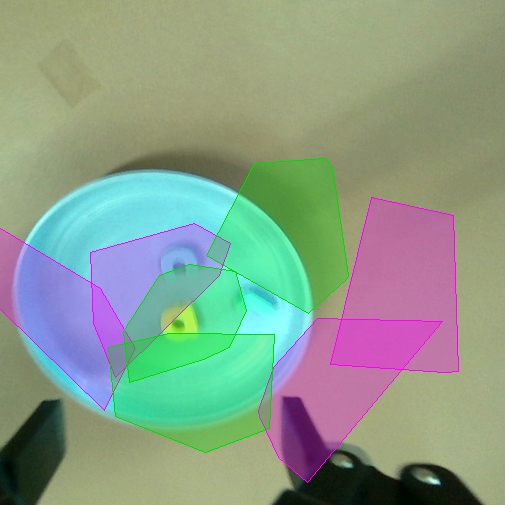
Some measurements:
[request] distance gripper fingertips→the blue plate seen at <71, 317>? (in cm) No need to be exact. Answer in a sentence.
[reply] The blue plate seen at <71, 317> sits 16 cm from the gripper's fingertips.
